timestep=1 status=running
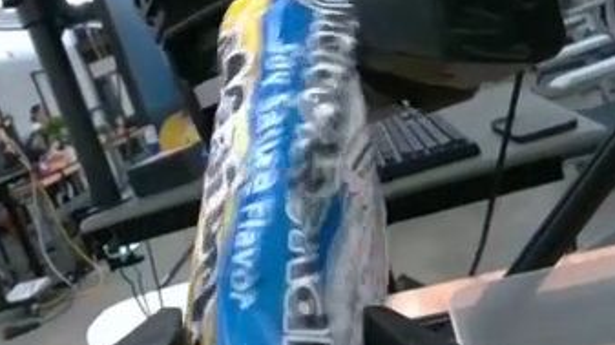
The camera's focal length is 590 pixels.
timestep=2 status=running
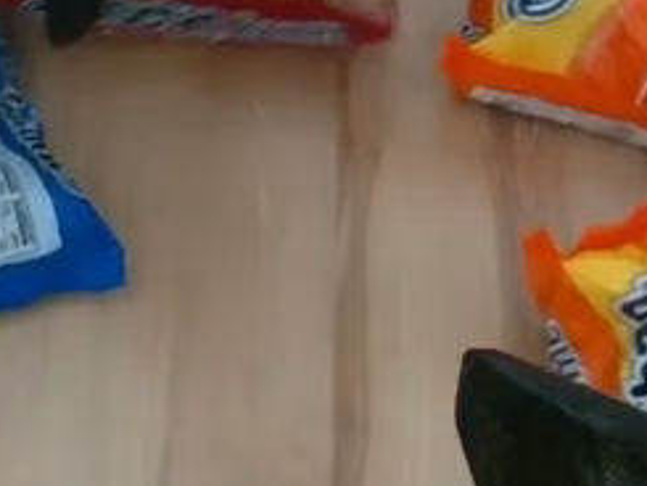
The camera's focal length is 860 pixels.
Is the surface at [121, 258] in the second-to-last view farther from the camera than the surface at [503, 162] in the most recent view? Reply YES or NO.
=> YES
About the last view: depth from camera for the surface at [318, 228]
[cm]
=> 26.7 cm
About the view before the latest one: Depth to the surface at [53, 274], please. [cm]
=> 422.9 cm
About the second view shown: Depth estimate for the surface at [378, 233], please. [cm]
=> 26.8 cm
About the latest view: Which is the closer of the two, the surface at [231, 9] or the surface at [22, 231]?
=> the surface at [22, 231]
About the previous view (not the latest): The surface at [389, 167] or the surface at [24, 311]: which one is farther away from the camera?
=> the surface at [24, 311]
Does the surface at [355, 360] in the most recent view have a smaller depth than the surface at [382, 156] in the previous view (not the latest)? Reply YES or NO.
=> YES
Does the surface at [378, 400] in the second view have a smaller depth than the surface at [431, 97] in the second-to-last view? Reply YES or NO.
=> NO
